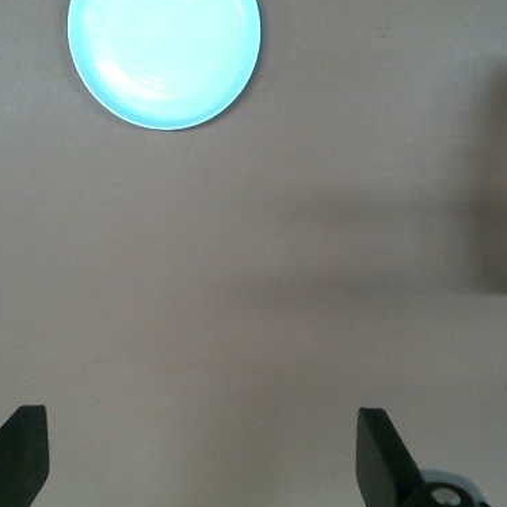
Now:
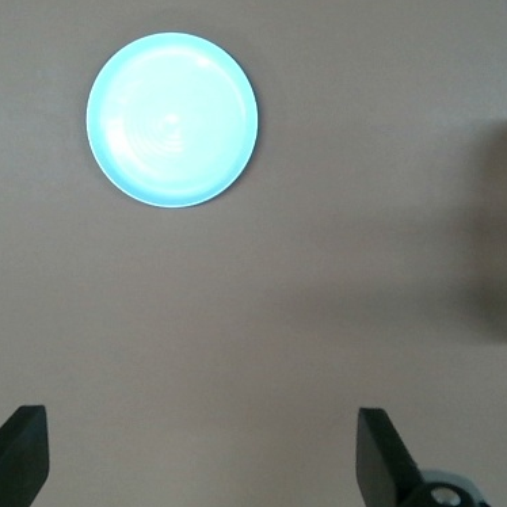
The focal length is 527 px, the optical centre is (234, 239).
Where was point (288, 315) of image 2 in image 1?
[279, 254]
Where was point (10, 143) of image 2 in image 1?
out of view
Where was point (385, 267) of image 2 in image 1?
[385, 208]
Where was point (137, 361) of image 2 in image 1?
[115, 296]
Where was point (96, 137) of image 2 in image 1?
[78, 45]
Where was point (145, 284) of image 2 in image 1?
[127, 213]
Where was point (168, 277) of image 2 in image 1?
[153, 207]
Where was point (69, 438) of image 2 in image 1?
[39, 376]
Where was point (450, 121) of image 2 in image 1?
[466, 53]
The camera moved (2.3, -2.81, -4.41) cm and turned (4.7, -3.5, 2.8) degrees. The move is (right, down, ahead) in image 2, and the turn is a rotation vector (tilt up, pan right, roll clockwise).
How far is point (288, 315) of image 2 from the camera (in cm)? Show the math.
Same point in image 1: (279, 254)
Lens distortion: small
Without the rotation = (279, 254) rotated by (-4.7, 3.5, -2.8) degrees = (314, 295)
Disparity in x = 314 - 288 = 26 px
Pixels from centre = 314 - 234 = 80 px
Depth = (focal length × move right - pixels from centre × move ahead) / disparity = (527 × 2.3 - 80 × (-4.41)) / 26 = (1212.1 - (-352.8)) / 26 = 1564.9 / 26 = 60.2 cm
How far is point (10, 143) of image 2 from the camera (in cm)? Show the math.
Same point in image 1: out of view, so can't triangulate
Estimated depth ≈ 58.9 cm
